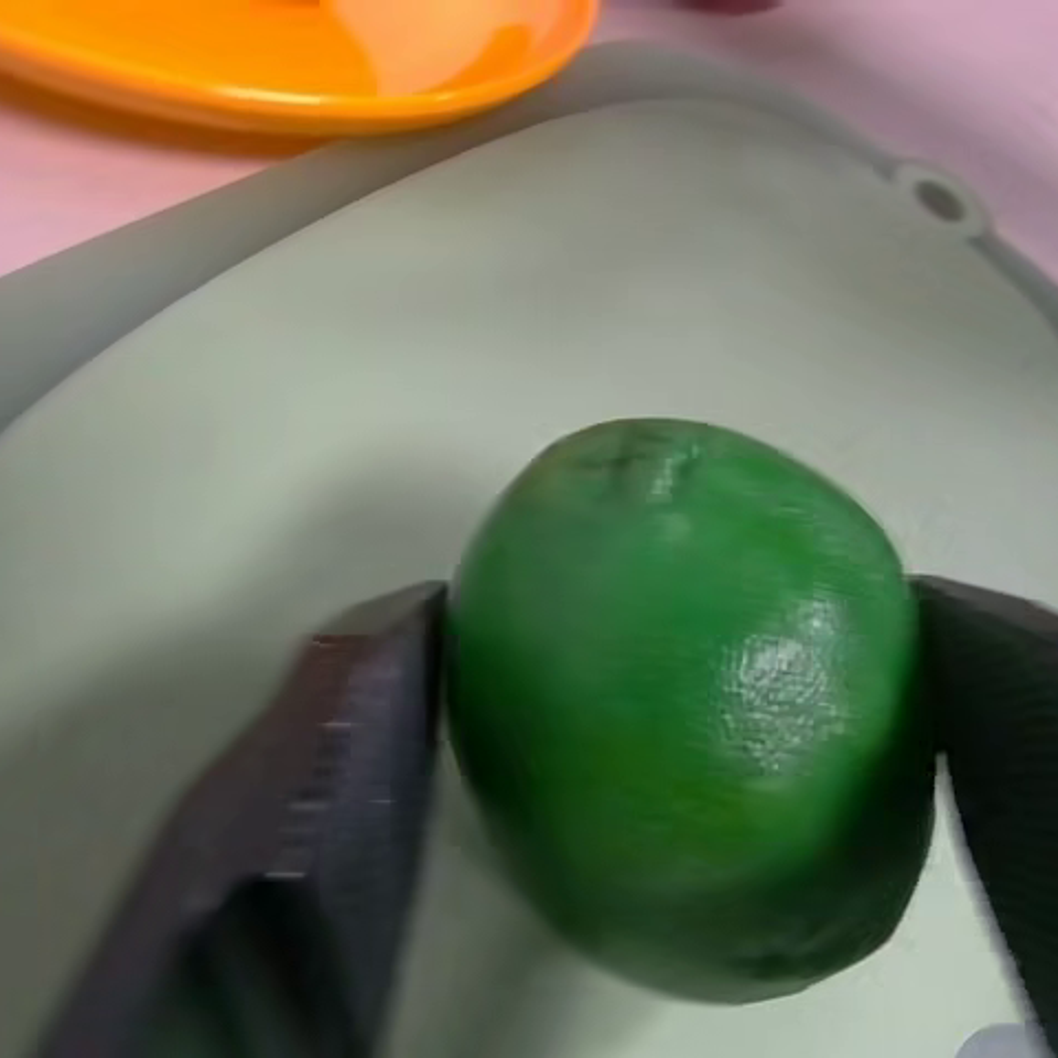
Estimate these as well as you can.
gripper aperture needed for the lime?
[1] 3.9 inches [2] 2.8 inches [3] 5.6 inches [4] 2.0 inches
4
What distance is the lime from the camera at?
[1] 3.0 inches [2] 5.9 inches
1
